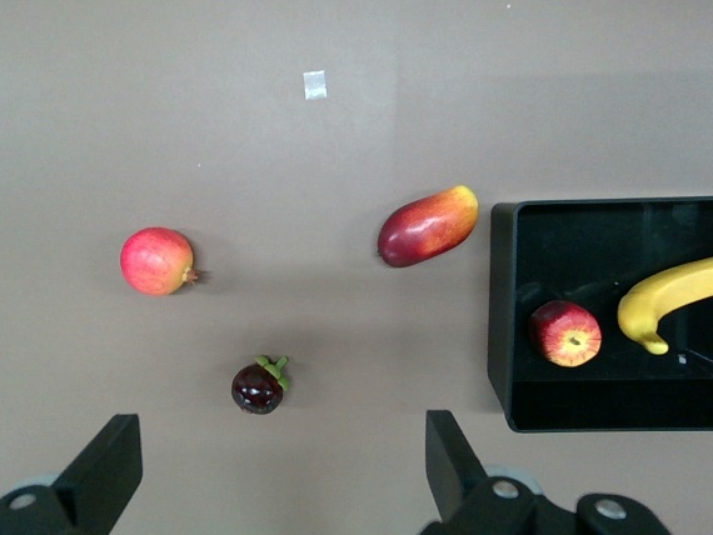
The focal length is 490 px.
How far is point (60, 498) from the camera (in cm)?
11.1
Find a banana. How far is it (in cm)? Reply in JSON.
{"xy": [681, 285], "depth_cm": 52.5}
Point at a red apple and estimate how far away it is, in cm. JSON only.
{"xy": [564, 331], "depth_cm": 52.3}
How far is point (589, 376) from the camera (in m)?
0.592
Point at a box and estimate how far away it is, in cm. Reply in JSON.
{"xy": [578, 250], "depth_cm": 56.7}
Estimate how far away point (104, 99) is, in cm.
56.0
